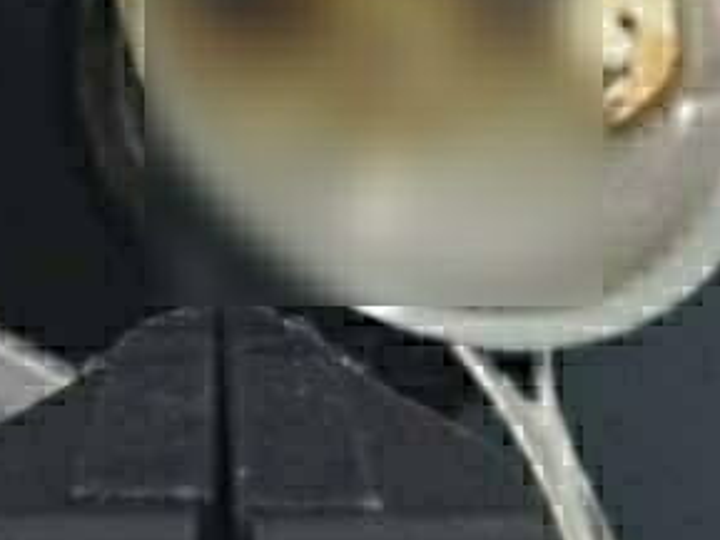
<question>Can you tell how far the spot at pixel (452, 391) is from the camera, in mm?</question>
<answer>509</answer>
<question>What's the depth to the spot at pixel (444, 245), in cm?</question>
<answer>52.1</answer>
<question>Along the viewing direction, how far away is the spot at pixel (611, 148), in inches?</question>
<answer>22.1</answer>
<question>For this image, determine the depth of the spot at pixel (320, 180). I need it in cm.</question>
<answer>51.0</answer>
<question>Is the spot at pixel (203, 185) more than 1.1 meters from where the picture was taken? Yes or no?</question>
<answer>No</answer>
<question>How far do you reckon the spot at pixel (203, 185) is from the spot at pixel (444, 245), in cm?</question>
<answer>10.6</answer>
